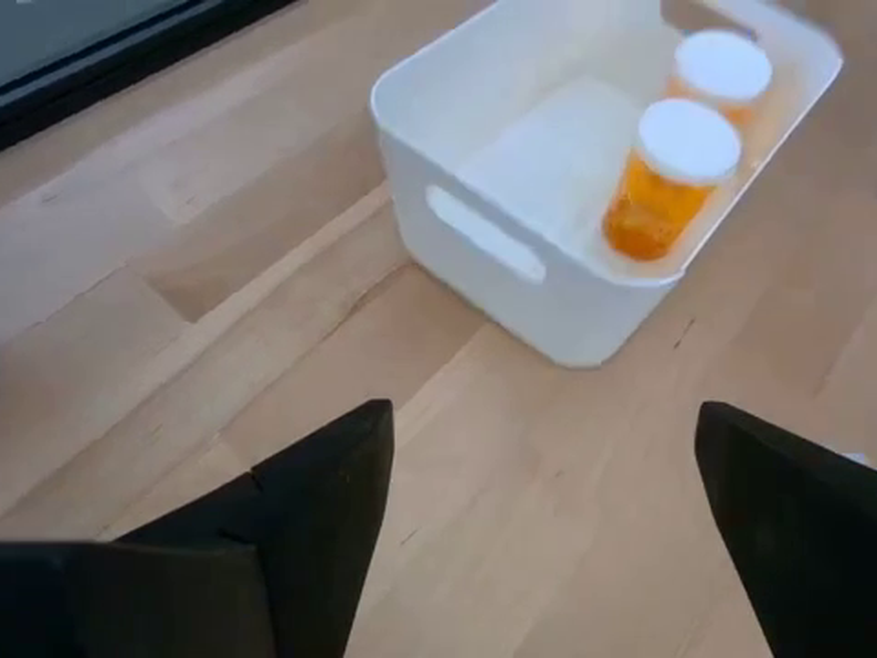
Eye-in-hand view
Q: wrist camera: gripper needs up or down to point at the bottle at x=686, y=156?
A: up
B: down
A: A
Q: Along the tool's pointing axis, how far past the tip is the small white bin at x=507, y=108?
A: 362 millimetres
B: 171 millimetres
C: 526 millimetres
D: 249 millimetres
A: D
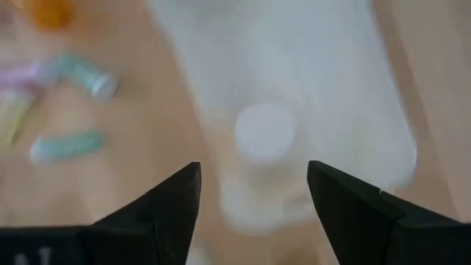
Q: wrist camera: gripper needs up or down to point at the orange bottle?
A: up
B: down
A: A
Q: Along the tool's pointing axis, how far past the tip is the white cap at x=266, y=124?
A: 144 millimetres
B: 101 millimetres
A: A
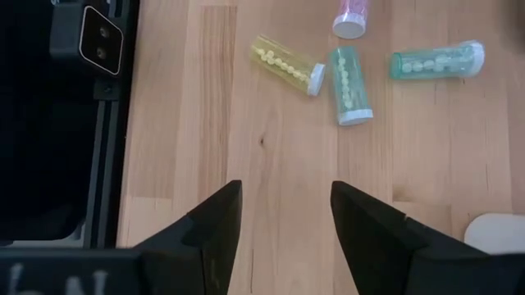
Q: wrist camera: gripper needs up or down to point at the pale yellow bottle at x=292, y=65?
A: up
B: down
A: A
Q: Along the tool's pointing axis, how far past the tip is the pale yellow bottle at x=292, y=65?
A: 146 millimetres
B: 257 millimetres
A: A
